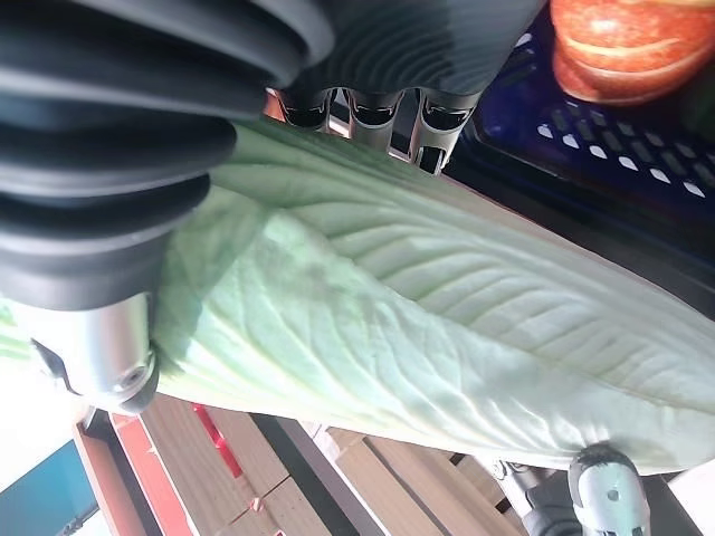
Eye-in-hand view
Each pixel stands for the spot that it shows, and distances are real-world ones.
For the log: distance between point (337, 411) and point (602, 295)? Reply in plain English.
The vector from point (337, 411) to point (602, 295) has a length of 8.7 centimeters.

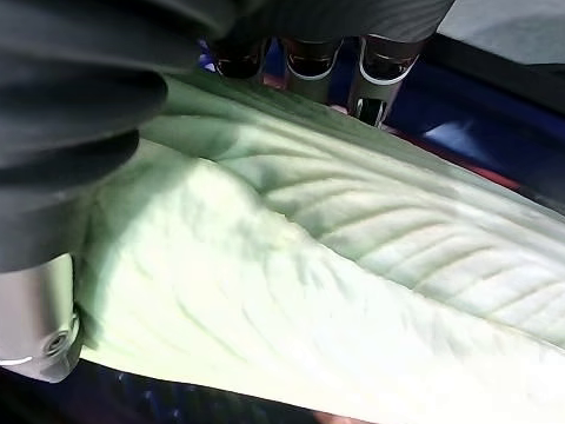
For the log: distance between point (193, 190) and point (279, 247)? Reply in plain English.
The vector from point (193, 190) to point (279, 247) has a length of 2.3 centimeters.

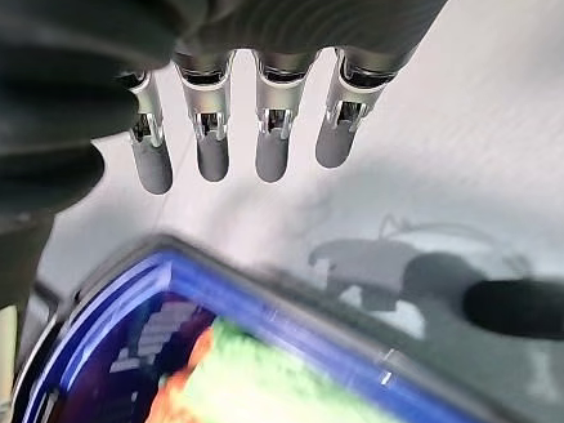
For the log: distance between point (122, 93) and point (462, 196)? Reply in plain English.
The vector from point (122, 93) to point (462, 196) has a length of 64.0 centimeters.

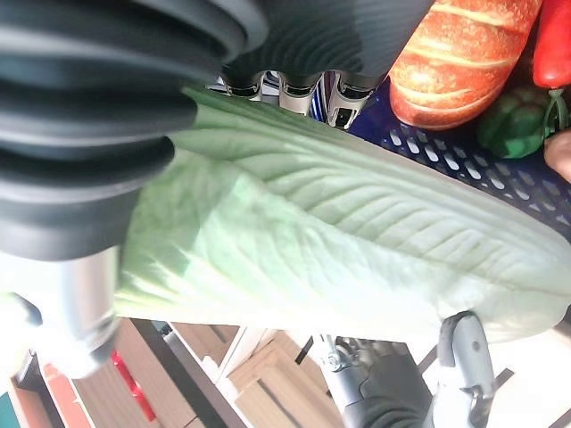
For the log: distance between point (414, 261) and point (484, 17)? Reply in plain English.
The vector from point (414, 261) to point (484, 17) has a length of 30.7 centimeters.

